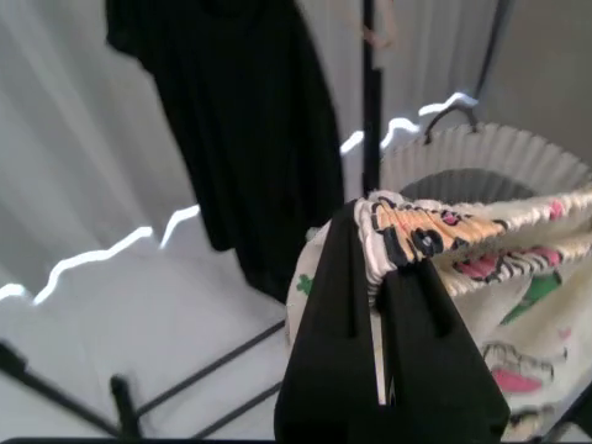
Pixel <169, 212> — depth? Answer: 149.1 cm, roughly.
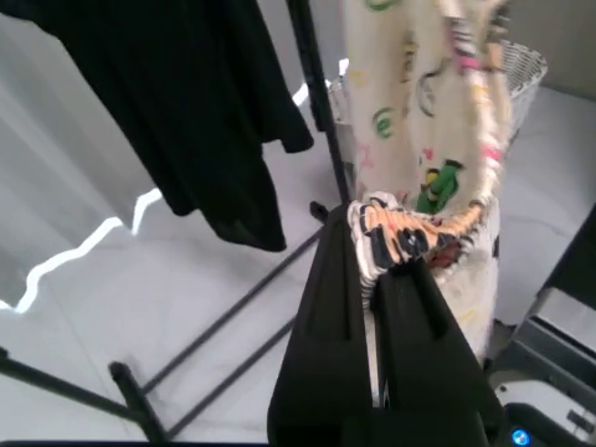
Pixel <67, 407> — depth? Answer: 107.3 cm, roughly.
